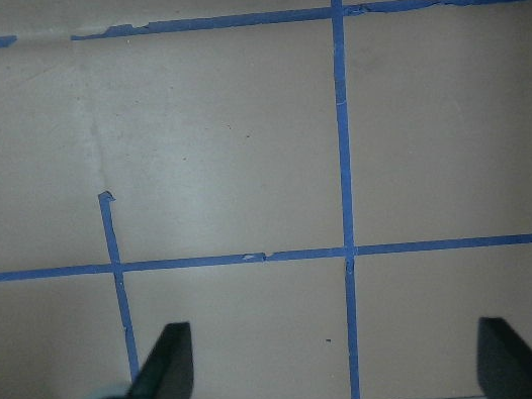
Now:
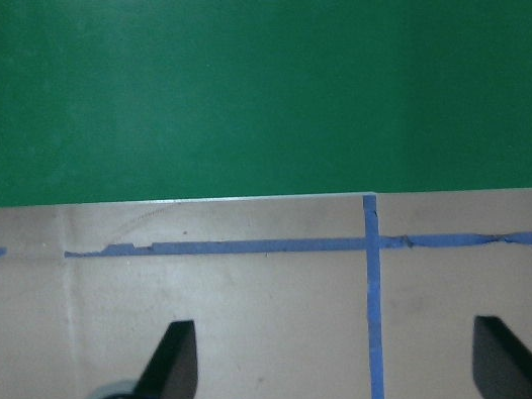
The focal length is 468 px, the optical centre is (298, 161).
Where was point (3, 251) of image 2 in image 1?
[13, 38]
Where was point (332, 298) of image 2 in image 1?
[304, 62]
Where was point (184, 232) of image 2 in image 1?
[176, 11]
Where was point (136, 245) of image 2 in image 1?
[134, 26]
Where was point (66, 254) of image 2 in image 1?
[72, 37]
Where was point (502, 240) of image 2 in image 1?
[441, 3]
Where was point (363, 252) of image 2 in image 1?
[329, 20]
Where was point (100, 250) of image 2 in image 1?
[102, 31]
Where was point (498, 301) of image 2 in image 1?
[438, 56]
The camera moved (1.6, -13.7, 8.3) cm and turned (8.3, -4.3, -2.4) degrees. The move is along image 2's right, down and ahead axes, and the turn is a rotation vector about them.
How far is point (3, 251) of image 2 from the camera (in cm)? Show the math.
Match in image 1: (13, 38)
Lens distortion: small
Corrected for the turn = (13, 38) rotated by (-8.3, 4.3, 2.4) degrees = (70, 102)
Shift in y = 102 - 251 = -149 px
Pixels from centre = 102 - 161 = -59 px
Depth = (focal length × move down - pixels from centre × move ahead) / shift = (468 × (-13.7) - (-59) × 8.3) / (-149) = (-6411.6 - (-489.7)) / (-149) = -5921.9 / (-149) = 39.7 cm
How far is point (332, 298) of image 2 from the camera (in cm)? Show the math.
Match in image 1: (304, 62)
Lens distortion: small
Corrected for the turn = (304, 62) rotated by (-8.3, 4.3, 2.4) degrees = (341, 132)
Shift in y = 132 - 298 = -166 px
Pixels from centre = 132 - 161 = -29 px
Depth = (focal length × move down - pixels from centre × move ahead) / shift = (468 × (-13.7) - (-29) × 8.3) / (-166) = (-6411.6 - (-240.7)) / (-166) = -6170.9 / (-166) = 37.2 cm
